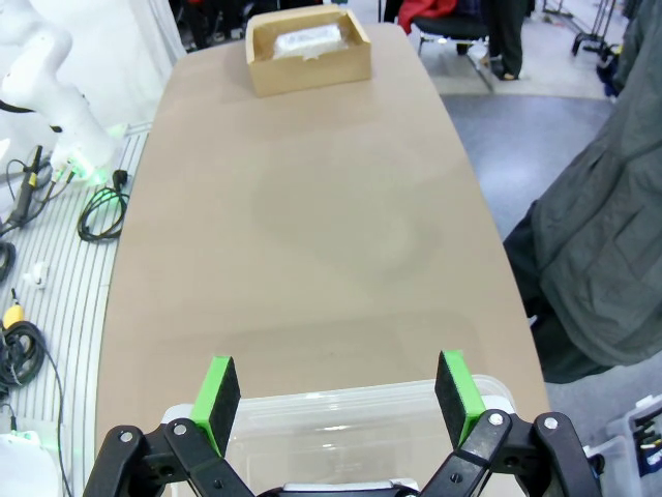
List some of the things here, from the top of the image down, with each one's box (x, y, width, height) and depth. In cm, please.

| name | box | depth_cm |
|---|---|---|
| cardboard box | [246, 5, 125, 91] | 68.6 |
| black chair | [413, 14, 80, 78] | 182.0 |
| white plastic package | [273, 24, 75, 36] | 72.2 |
| clear plastic container | [227, 376, 296, 121] | 39.7 |

